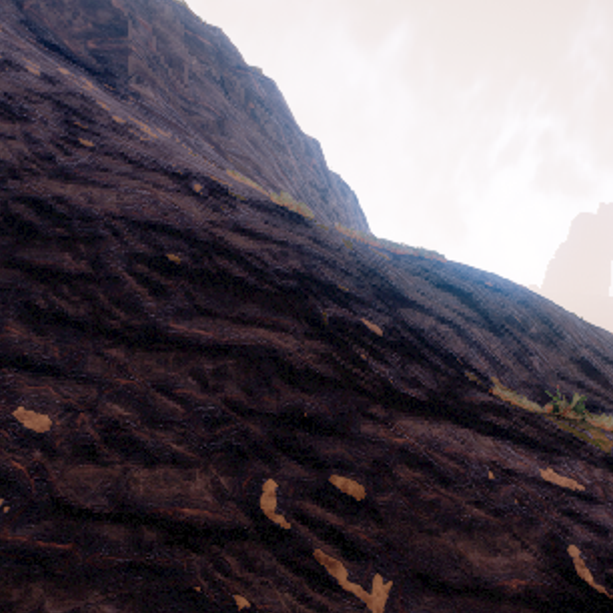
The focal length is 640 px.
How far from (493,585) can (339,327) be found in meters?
4.64

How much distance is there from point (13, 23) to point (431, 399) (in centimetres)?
2140

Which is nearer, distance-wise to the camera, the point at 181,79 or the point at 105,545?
the point at 105,545

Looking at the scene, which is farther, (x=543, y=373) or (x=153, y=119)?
(x=153, y=119)

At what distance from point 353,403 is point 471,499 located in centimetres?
182

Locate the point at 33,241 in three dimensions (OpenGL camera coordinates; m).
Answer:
(-3.67, 0.79, -9.29)

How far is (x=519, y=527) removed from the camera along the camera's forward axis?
594 centimetres

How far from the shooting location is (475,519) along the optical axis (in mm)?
5916

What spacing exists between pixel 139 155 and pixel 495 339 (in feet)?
25.8

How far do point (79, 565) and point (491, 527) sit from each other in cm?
371

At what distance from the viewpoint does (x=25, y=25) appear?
78.9 feet

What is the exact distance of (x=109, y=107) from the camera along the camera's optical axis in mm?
17502

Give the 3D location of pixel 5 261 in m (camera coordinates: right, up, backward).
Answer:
(-3.79, 0.48, -8.66)

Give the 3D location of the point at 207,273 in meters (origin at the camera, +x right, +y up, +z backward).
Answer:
(-1.38, 0.39, -9.49)

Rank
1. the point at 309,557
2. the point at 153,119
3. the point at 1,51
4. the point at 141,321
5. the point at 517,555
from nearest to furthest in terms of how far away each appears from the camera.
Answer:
1. the point at 309,557
2. the point at 517,555
3. the point at 141,321
4. the point at 1,51
5. the point at 153,119

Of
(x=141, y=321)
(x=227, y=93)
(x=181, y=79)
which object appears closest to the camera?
(x=141, y=321)

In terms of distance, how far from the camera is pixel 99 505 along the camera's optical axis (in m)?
5.13

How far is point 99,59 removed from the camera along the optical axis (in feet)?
84.6

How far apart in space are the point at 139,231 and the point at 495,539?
7024 millimetres

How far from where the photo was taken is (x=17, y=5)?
25.3 metres

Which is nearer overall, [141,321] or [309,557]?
[309,557]

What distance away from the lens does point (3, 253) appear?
8.81 m

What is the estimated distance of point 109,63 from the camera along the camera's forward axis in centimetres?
2579
